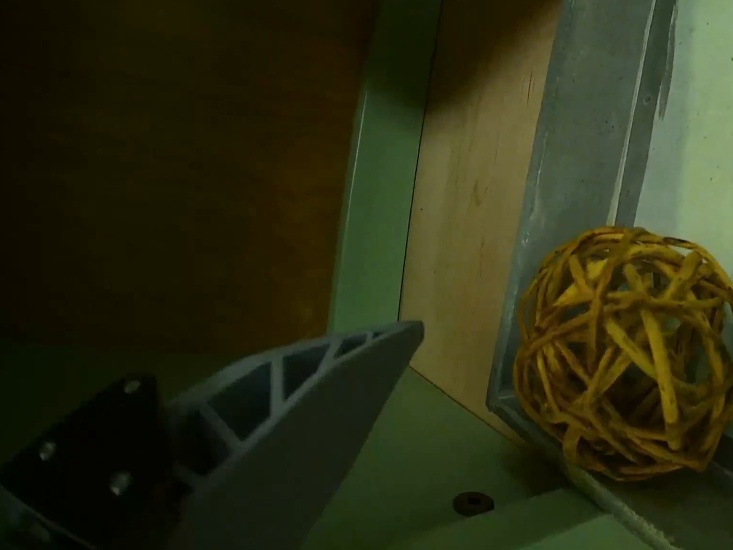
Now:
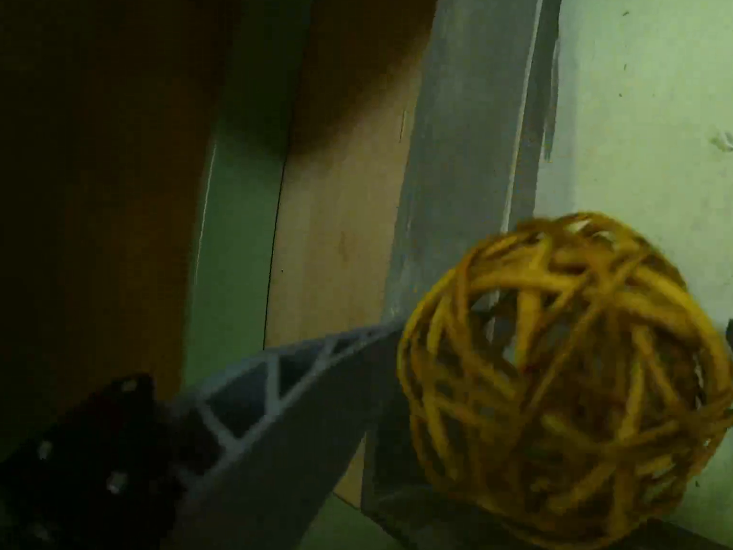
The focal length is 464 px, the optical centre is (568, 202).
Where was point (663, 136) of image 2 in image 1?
out of view
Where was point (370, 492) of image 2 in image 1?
[494, 392]
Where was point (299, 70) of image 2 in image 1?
[436, 31]
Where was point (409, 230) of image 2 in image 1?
[539, 176]
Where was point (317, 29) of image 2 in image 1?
out of view
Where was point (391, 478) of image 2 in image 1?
[513, 380]
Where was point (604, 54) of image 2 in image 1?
[718, 20]
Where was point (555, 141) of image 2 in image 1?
[669, 101]
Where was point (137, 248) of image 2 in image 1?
[297, 186]
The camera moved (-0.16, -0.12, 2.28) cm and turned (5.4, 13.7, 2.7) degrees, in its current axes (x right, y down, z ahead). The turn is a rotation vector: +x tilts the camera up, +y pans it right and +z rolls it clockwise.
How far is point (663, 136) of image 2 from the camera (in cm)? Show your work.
Match in image 1: out of view, so can't triangulate
Depth by eye ~ 15.5 cm
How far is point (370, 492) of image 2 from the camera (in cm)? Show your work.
Match in image 1: (494, 392)
Lens distortion: too large to triangulate
Depth by eye ~ 14.0 cm
